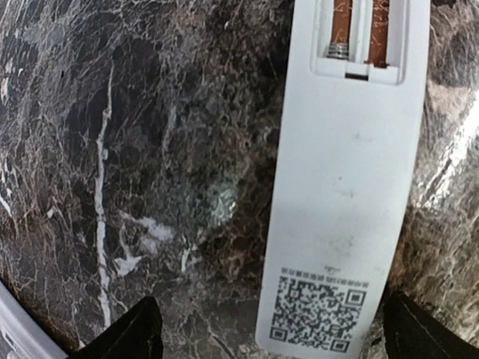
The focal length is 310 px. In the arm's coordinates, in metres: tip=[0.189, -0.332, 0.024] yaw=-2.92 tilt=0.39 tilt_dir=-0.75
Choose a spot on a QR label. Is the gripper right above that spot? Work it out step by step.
QR label: pixel (316, 314)
Where the gripper would land: (273, 313)
Error right in the picture ≈ 0.014 m
Error up in the picture ≈ 0.008 m
Picture right, in the arm's axes = (cos(yaw), sin(yaw)) = (cos(-2.92), sin(-2.92)) = (-0.976, -0.220)
Picture up, in the arm's axes = (-sin(yaw), cos(yaw)) = (0.220, -0.976)
Move = error right * picture right + error up * picture up = 0.014 * (-0.976, -0.220) + 0.008 * (0.220, -0.976) = (-0.012, -0.011) m
New position = tip + move = (0.189, -0.332) + (-0.012, -0.011) = (0.177, -0.343) m
Length of the move = sqrt((-0.012)^2 + (-0.011)^2) = 0.016 m
Lined up (within 0.02 m)? 0.016 < 0.02, so yes
